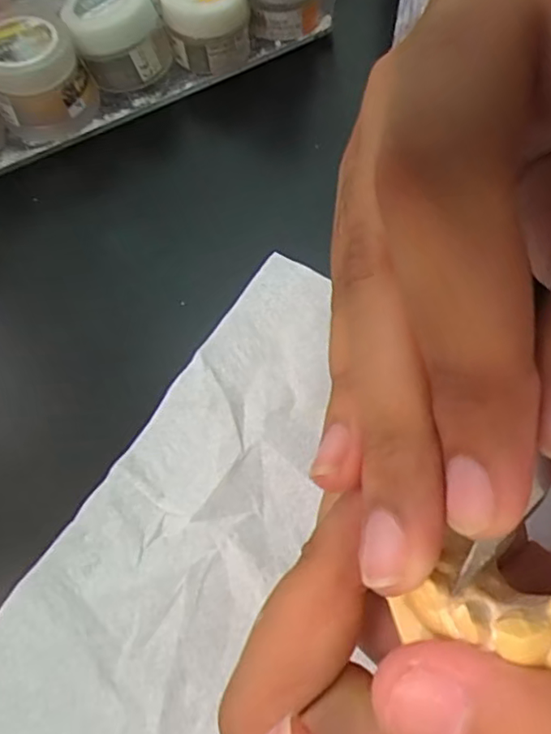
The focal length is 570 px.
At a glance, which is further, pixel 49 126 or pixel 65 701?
pixel 49 126

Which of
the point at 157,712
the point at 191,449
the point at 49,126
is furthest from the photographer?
the point at 49,126

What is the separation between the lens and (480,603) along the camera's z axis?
0.08m

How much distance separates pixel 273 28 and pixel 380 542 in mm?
211

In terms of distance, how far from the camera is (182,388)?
0.17m

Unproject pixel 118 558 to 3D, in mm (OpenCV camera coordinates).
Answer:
(-42, 51, 156)

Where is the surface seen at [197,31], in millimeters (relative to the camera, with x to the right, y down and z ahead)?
(-28, -122, 203)

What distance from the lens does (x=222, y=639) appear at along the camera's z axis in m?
0.15

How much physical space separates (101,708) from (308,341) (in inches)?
4.37

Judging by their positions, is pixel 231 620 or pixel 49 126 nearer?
pixel 231 620

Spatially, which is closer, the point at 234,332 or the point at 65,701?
the point at 65,701

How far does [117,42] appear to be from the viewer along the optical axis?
7.64 inches

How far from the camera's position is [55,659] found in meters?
0.15

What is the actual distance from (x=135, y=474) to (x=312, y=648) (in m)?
0.09

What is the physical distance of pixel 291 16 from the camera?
216 millimetres

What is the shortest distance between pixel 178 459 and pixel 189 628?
0.145 feet

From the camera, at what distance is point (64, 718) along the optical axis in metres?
0.14

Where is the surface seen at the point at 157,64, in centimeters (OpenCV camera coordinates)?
(-4.3, -11.1, 20.8)

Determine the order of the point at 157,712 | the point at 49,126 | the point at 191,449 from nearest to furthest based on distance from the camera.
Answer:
the point at 157,712, the point at 191,449, the point at 49,126

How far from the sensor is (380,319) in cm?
8.5

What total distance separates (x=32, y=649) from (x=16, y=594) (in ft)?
0.05

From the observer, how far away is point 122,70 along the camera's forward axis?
20.4 centimetres
